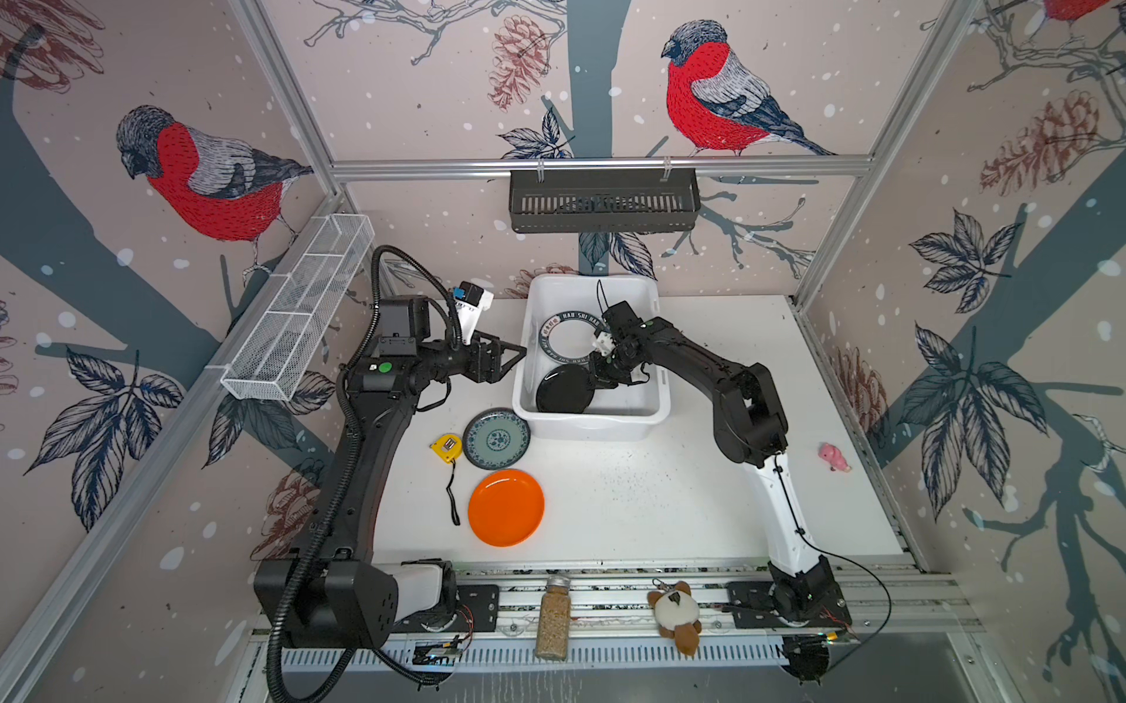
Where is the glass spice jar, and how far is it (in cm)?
(557, 596), 72.1 cm
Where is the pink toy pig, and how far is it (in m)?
(831, 454), 0.905 m
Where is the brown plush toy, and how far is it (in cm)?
(677, 611), 71.9 cm
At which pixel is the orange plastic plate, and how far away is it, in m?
(505, 508), 0.848 m
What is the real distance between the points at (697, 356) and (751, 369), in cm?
8.8
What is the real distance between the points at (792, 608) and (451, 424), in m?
0.738
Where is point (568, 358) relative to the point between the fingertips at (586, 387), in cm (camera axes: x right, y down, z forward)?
-4.3, -6.4, 6.7
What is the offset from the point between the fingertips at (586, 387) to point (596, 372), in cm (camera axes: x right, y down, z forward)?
1.9, -4.3, -10.3
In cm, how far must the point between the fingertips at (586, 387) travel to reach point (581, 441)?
12.6
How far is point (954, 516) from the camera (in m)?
0.765
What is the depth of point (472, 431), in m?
0.971
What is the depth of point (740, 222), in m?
1.095
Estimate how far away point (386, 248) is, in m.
0.600
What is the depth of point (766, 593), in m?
0.757
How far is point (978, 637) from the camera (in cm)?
72.2
